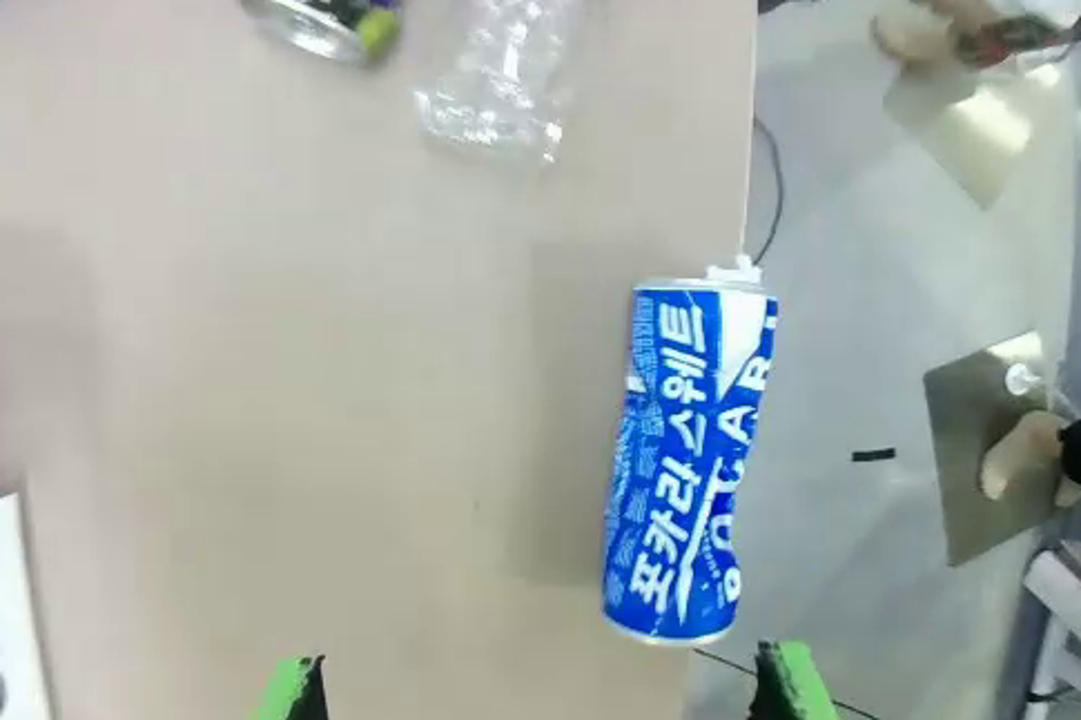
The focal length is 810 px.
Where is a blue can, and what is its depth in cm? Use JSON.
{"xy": [694, 462], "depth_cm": 26.9}
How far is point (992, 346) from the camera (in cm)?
130.2
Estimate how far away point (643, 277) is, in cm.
30.2
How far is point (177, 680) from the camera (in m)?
0.31
